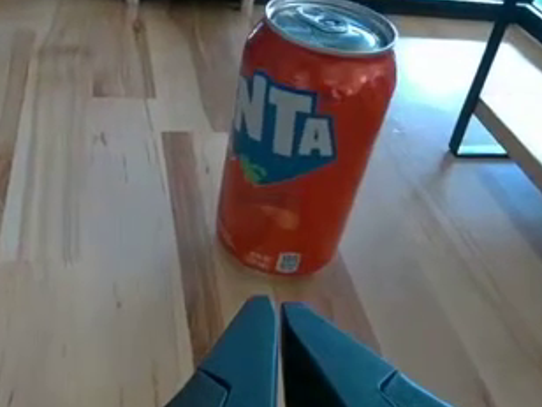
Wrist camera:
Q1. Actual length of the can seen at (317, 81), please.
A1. Approx. 13.0 cm

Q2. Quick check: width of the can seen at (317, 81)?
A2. Approx. 6.2 cm

